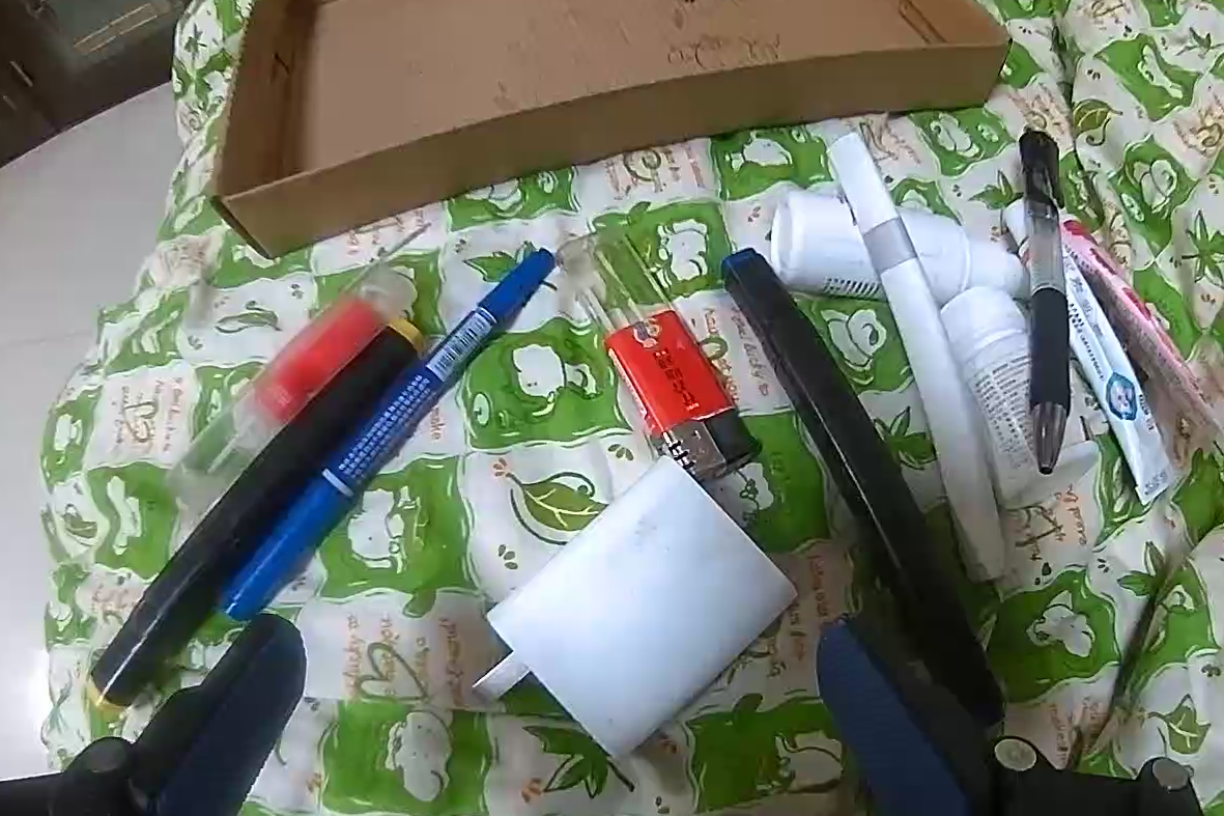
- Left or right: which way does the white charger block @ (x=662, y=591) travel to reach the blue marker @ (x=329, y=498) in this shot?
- Left
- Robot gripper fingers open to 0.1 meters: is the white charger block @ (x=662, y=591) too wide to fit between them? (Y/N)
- N
